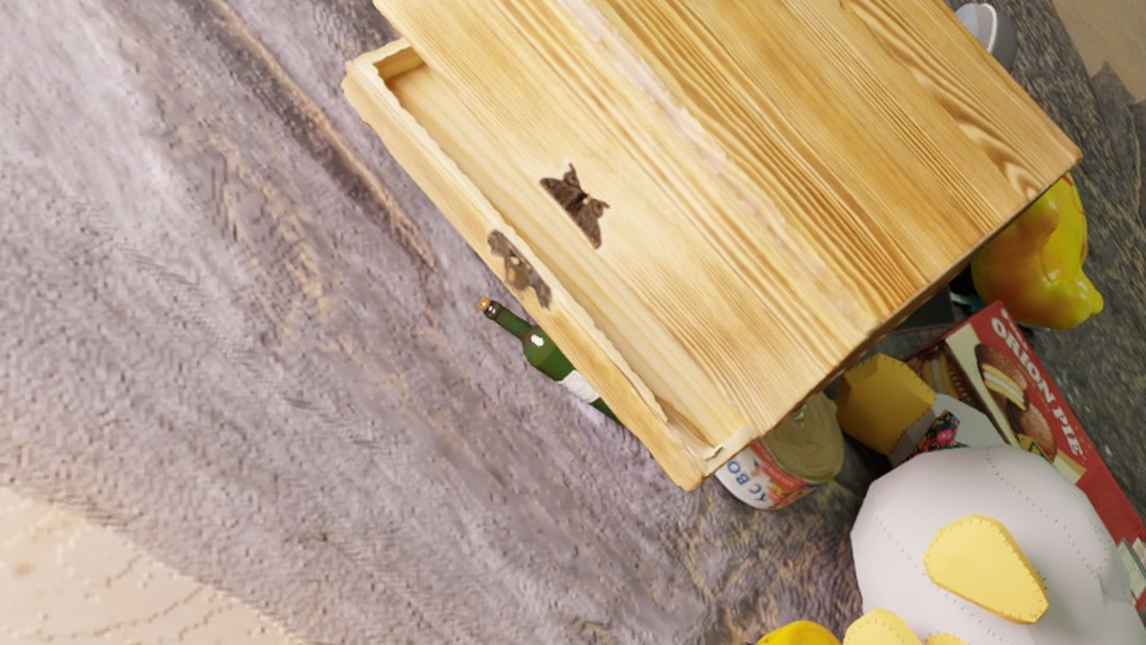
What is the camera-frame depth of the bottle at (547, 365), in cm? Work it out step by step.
Edge pixels: (489, 297), (607, 418)
Real size parallel to the image plane ≈ 8.7 cm
Apparent size = √((607 - 489)² + (418 - 297)²) = 169 px
Focal length ≈ 1460 px
Distance from the camera = focal length · real size / apparent size = 1460 · 8.7 / 169 = 75.2 cm
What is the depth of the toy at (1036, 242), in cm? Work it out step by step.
Edge pixels: (1068, 173), (1067, 329)
Real size parallel to the image plane ≈ 12.7 cm
Apparent size = √((1068 - 1067)² + (329 - 173)²) = 156 px
Distance from the camera = focal length · real size / apparent size = 1460 · 12.7 / 156 = 118.9 cm
